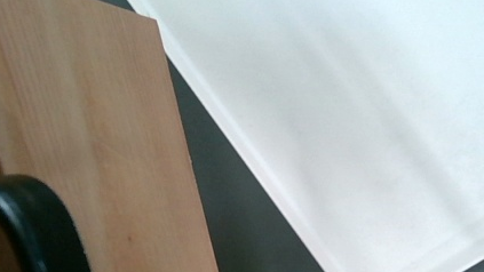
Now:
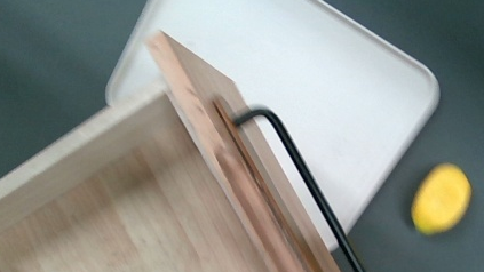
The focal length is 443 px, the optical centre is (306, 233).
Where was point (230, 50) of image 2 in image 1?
out of view
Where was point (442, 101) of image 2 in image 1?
out of view
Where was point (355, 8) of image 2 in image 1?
out of view
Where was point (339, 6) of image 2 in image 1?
out of view
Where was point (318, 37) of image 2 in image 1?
out of view
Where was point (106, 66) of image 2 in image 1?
out of view
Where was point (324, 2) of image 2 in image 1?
out of view
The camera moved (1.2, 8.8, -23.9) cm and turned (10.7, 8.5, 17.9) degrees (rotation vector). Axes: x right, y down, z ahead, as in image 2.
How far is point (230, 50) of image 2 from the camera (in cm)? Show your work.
Match in image 1: out of view, so can't triangulate
Estimated depth: about 56.7 cm
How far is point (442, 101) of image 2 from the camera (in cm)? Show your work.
Match in image 1: out of view, so can't triangulate
Estimated depth: about 53.2 cm
